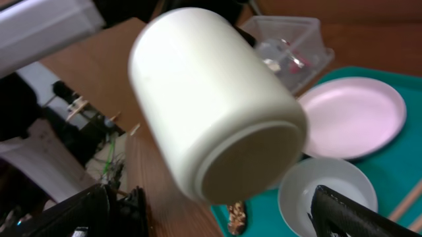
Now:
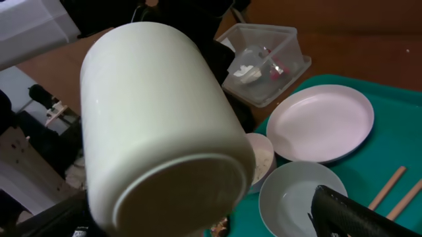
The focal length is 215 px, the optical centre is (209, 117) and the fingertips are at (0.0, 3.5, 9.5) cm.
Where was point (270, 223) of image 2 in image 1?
[289, 220]
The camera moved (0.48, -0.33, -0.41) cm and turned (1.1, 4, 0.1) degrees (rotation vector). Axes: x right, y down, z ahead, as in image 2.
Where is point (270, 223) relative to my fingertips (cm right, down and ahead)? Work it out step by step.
Match in image 1: (289, 220)
Lens distortion: small
Corrected for the turn = (289, 220) rotated by (-1.1, -4, -0.1) degrees = (273, 223)
Parallax in x = 273 − 270 = 3 px, too small to triangulate
Estimated depth ≈ 30.5 cm
Right of the camera ≈ 8.7 cm
Down from the camera ≈ 15.2 cm
From the fingertips = (right, down, depth) − fingertips = (8.7, 15.2, 30.5) − (0.0, 3.5, 9.5) = (8.7, 11.7, 21.0) cm
Is that point where the fingertips would close? no
